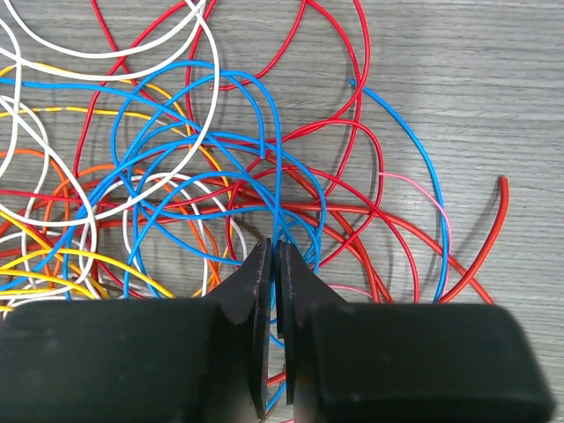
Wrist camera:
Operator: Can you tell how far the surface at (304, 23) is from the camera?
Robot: about 15.1 cm
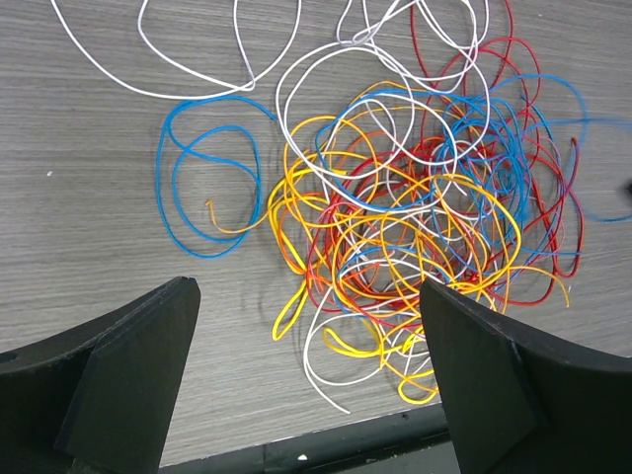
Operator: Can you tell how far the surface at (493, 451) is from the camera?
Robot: about 8.9 cm
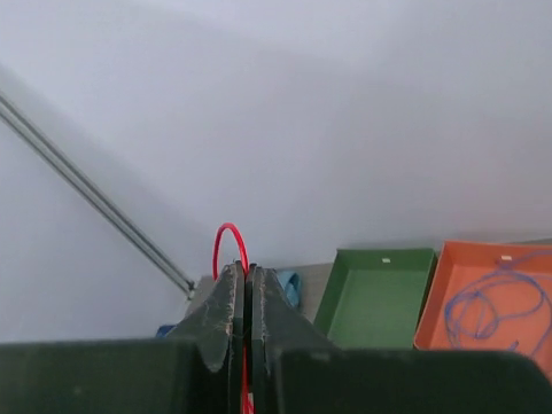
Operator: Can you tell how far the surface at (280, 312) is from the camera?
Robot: about 9.8 cm
